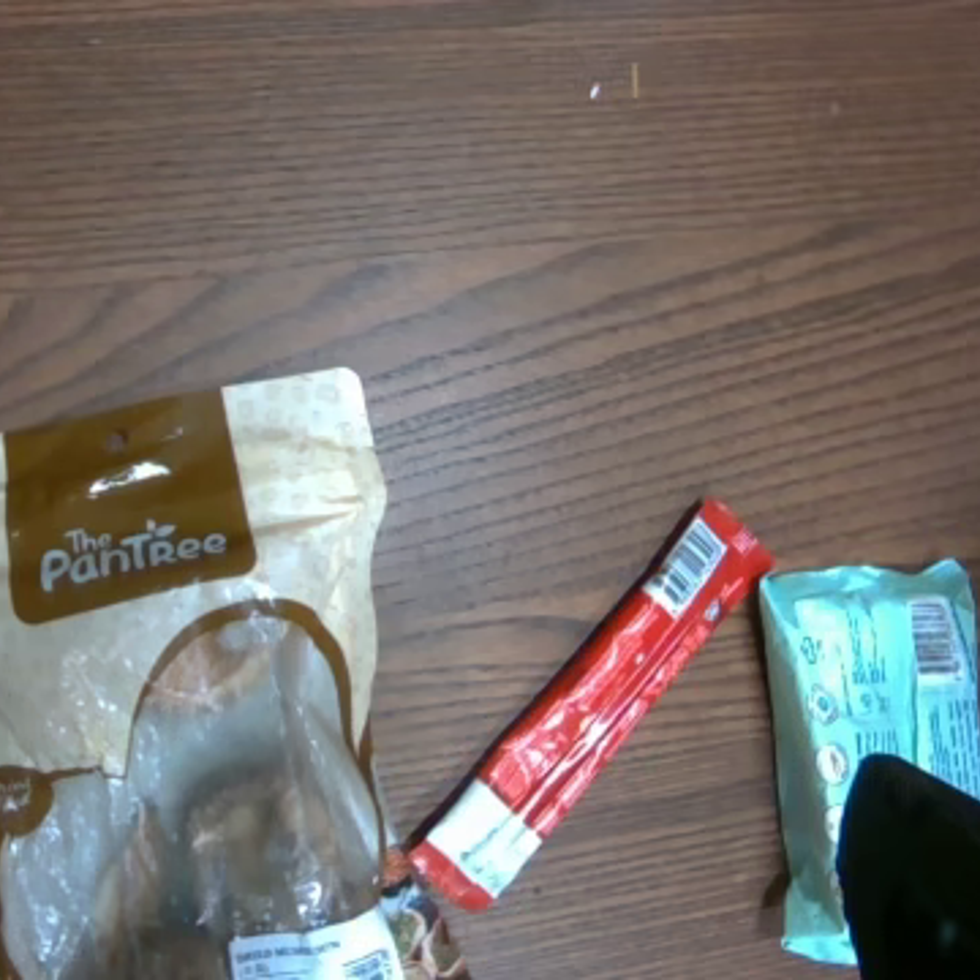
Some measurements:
Question: To close the gap between the red stick sachet at (540, 766) and the teal packet at (875, 651) by moving only the teal packet at (875, 651), which way should the arm slide it in the image, right or left?
Answer: left

Question: Which way would you flick the red stick sachet at (540, 766), right or left from the camera's view, to widen its gap to the teal packet at (875, 651)?
Answer: left

